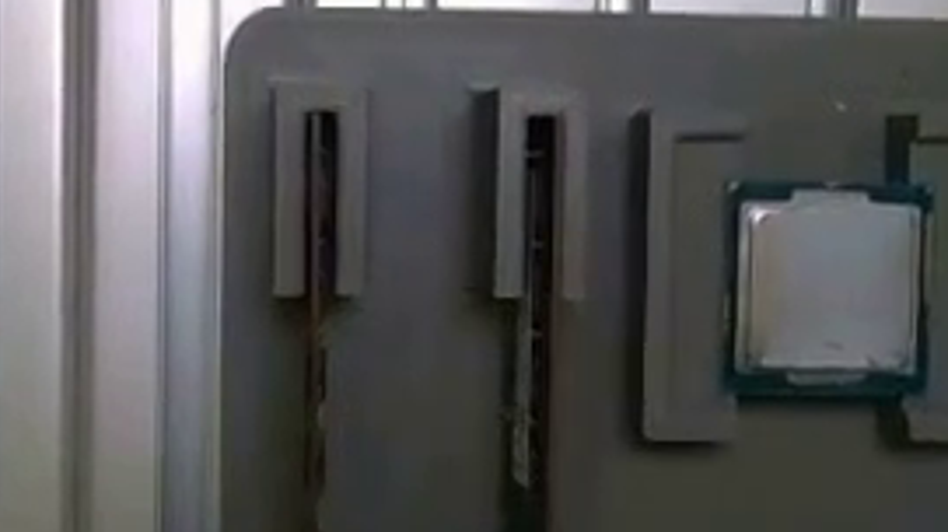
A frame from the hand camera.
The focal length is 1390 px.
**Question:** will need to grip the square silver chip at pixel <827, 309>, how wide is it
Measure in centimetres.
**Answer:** Side to side, the width of the square silver chip at pixel <827, 309> is about 3.3 centimetres.

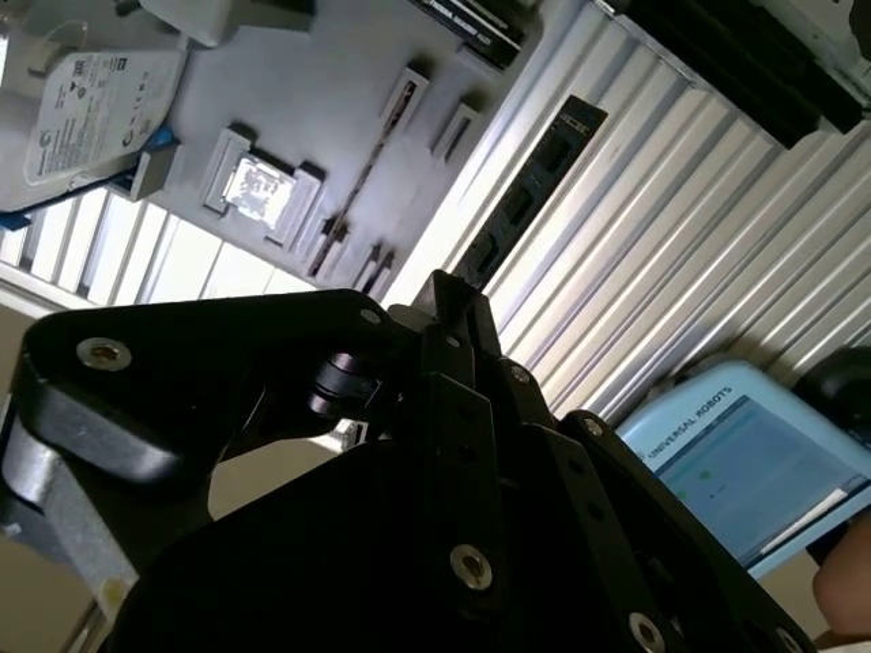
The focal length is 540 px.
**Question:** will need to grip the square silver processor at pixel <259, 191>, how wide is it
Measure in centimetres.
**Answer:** Side to side, the width of the square silver processor at pixel <259, 191> is about 3.8 centimetres.

